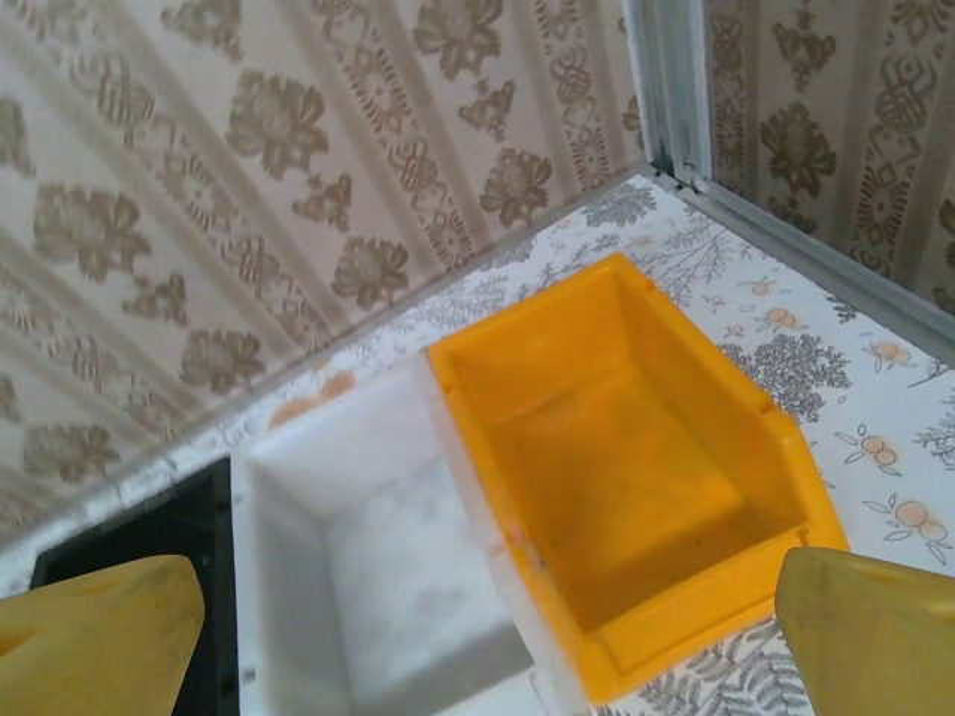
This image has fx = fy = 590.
up or down in the image to move the gripper away from the white bin at pixel 373,612? Answer: up
Should the gripper translate right or left in the image frame to decrease separation from the white bin at pixel 373,612? Answer: left
In comparison with the white bin at pixel 373,612, is the orange-yellow bin at pixel 651,485 positioned left or right in the photo? Answer: right
Assuming the white bin at pixel 373,612 stays put, should the orange-yellow bin at pixel 651,485 be carried down or up in the picture to reach it? Answer: down
